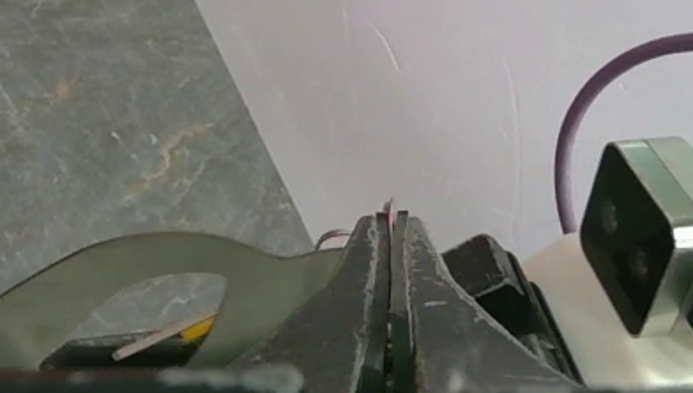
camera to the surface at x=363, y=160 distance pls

879 mm

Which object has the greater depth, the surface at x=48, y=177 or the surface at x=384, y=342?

The surface at x=48, y=177

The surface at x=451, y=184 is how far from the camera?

839 mm

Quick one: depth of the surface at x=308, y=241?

854 mm

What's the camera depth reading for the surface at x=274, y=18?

913 mm

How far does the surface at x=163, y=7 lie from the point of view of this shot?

833 mm

